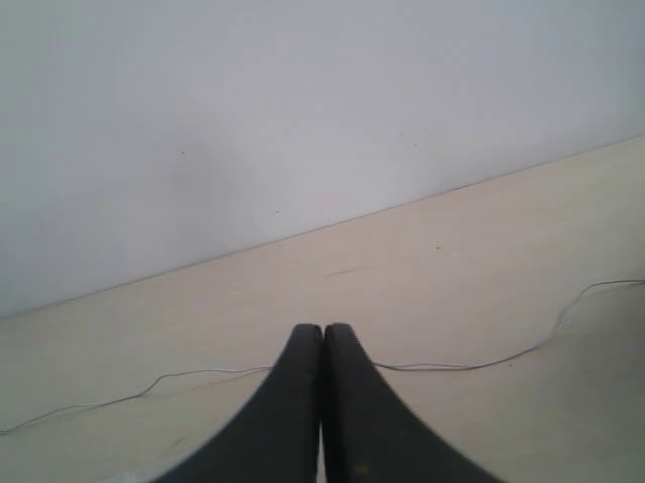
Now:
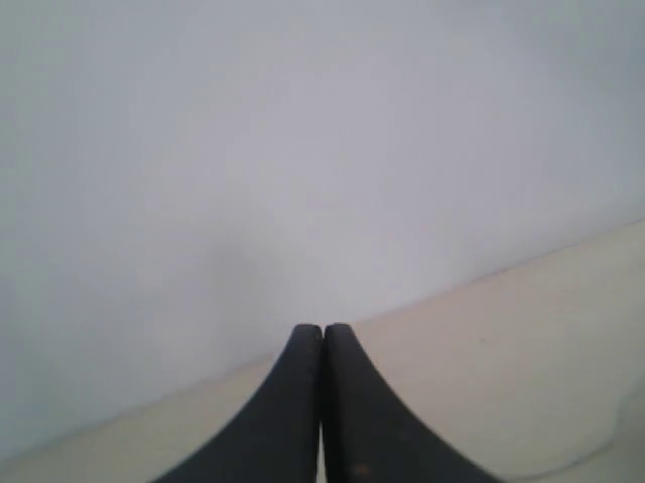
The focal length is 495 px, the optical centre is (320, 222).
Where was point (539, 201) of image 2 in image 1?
[511, 116]
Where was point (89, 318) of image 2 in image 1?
[34, 201]
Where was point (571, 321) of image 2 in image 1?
[525, 235]
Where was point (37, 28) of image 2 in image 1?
out of view
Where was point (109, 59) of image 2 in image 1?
out of view
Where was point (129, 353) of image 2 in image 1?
[78, 240]
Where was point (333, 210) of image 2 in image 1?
[300, 108]
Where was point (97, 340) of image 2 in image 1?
[43, 225]
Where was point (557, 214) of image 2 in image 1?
[526, 131]
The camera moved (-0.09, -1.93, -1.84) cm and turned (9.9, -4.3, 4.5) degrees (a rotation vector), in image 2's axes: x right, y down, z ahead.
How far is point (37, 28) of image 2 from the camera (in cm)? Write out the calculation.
Match in image 1: out of view, so can't triangulate
Depth by eye ~ 61.7 cm
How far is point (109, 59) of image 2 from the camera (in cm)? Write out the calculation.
Match in image 1: out of view, so can't triangulate
Depth by eye ~ 62.8 cm
